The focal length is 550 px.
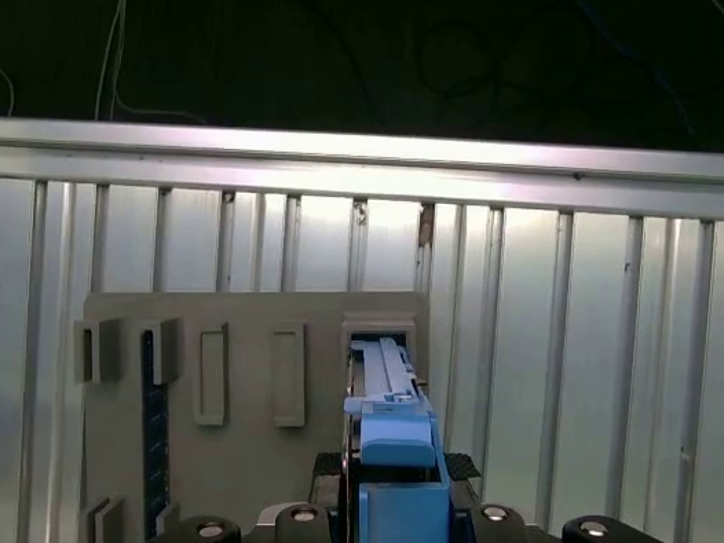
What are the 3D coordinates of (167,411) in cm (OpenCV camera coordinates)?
(-11.5, 8.3, 32.1)

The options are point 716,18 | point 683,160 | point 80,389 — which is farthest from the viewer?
point 716,18

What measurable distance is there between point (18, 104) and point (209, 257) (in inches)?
46.35

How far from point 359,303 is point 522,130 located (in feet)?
3.075

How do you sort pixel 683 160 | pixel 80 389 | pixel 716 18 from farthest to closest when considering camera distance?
pixel 716 18 → pixel 80 389 → pixel 683 160

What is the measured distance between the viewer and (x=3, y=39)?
1212mm

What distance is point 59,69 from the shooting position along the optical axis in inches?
47.35

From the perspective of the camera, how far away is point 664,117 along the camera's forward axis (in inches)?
44.08

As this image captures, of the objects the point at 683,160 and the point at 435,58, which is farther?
the point at 435,58

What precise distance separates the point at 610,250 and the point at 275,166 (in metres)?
0.203

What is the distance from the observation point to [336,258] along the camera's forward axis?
326mm

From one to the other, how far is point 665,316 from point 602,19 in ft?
3.345

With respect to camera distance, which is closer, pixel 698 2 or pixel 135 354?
pixel 135 354

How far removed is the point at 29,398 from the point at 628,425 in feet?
1.196

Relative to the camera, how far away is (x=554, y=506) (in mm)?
320

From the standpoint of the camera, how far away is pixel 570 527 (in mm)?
110

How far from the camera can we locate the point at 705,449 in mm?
315

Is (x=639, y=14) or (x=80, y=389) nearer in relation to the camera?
(x=80, y=389)

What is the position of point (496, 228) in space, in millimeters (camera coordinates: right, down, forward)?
(79, -26, 324)

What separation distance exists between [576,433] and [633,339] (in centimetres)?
6.4

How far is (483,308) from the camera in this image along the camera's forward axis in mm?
322

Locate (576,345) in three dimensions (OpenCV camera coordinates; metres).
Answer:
(0.125, 0.043, 0.319)

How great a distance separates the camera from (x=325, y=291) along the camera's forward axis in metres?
0.319
